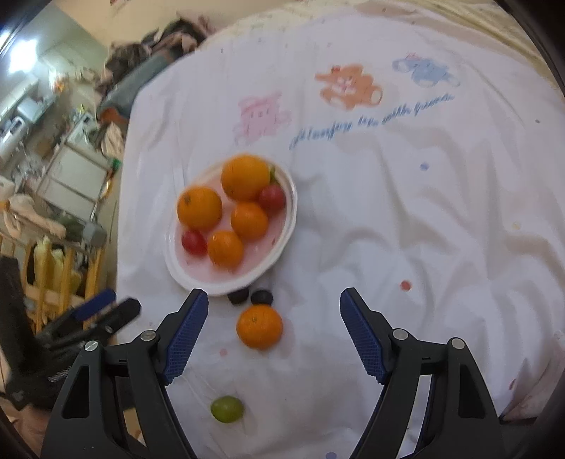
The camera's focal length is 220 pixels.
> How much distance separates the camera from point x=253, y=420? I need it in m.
It's 0.159 metres away.
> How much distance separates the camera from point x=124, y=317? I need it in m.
It's 0.134 metres away.
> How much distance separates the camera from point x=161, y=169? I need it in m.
It's 0.387 metres away.
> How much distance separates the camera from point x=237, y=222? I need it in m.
It's 0.239 metres away.
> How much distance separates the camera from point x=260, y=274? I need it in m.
It's 0.212 metres away.
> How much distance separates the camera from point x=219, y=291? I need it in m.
It's 0.220 metres away.
